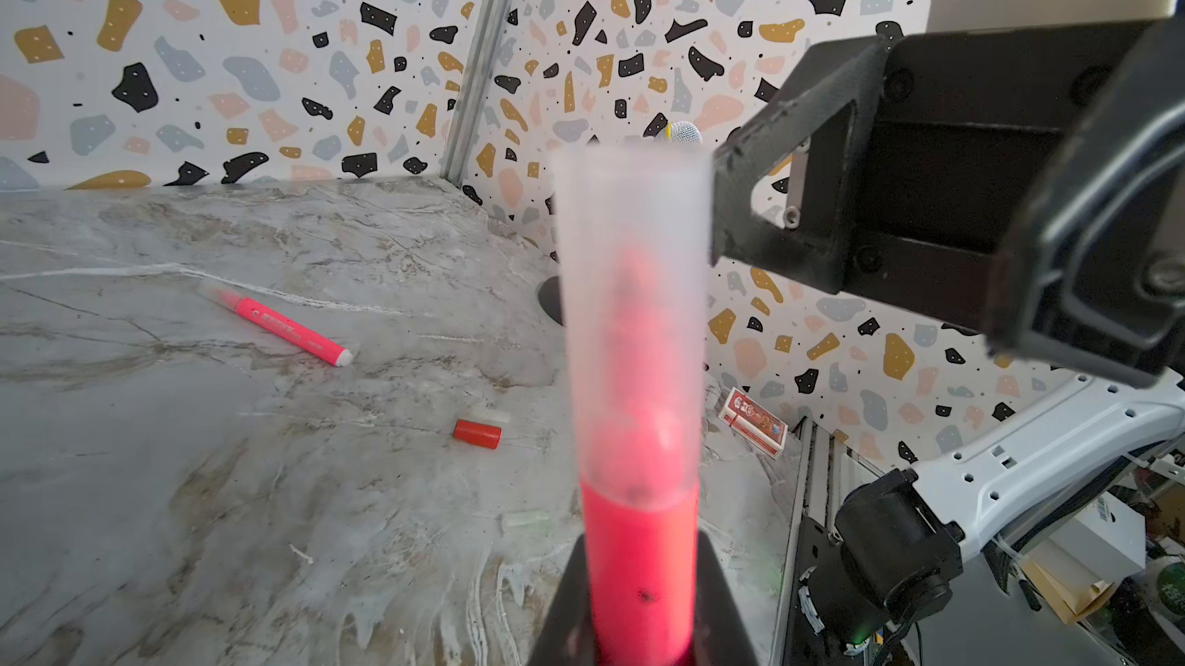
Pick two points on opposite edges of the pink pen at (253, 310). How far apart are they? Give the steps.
True size: about 14.0 cm
Opposite edges: (201, 282), (349, 362)
Apparent size = sqrt((349 - 201)^2 + (362 - 282)^2) = 168 px
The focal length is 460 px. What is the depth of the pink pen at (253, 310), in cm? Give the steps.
Distance = focal length * true size / apparent size = 460 * 14.0 / 168 = 38.3 cm
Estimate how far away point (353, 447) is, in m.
0.352
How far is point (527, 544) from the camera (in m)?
0.357
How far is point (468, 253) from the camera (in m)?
0.643
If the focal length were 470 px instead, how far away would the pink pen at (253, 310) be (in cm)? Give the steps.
Distance = focal length * true size / apparent size = 470 * 14.0 / 168 = 39.2 cm
